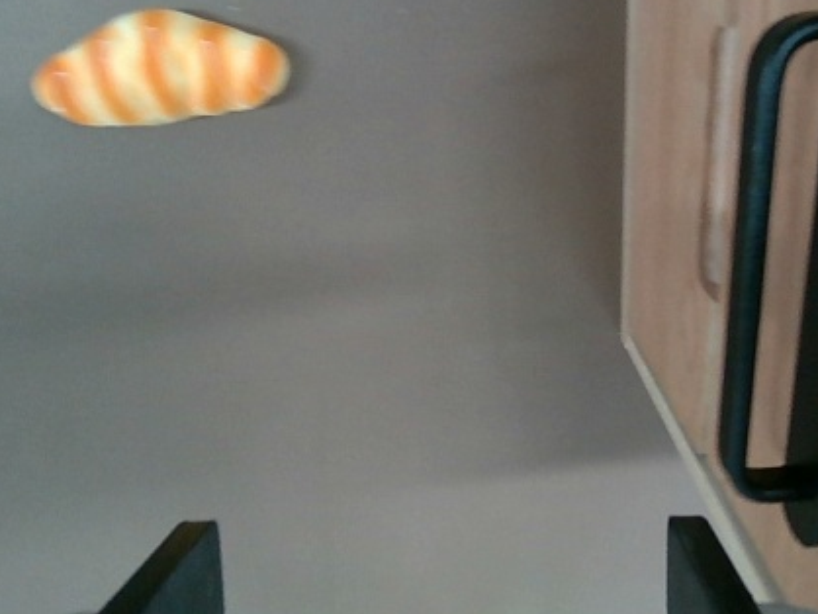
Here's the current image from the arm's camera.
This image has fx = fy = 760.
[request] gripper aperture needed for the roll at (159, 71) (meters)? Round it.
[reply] 0.06
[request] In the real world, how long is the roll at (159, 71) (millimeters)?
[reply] 139
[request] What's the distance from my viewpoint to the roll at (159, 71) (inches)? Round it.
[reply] 16
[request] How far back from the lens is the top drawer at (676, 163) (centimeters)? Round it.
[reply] 40
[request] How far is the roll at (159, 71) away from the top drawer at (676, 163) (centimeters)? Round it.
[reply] 28
